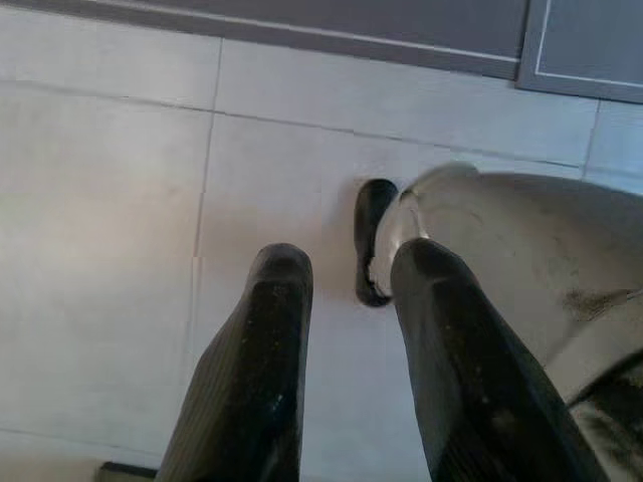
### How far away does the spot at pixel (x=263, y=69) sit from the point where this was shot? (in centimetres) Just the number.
58.1

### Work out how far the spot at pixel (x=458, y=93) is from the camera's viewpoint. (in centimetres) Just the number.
58.5

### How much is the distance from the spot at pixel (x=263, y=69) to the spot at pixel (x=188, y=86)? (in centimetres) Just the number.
11.2

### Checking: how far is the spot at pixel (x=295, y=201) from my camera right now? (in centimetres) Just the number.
60.9

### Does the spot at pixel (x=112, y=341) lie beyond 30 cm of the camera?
yep

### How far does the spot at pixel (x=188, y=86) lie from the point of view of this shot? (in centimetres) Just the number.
58.5

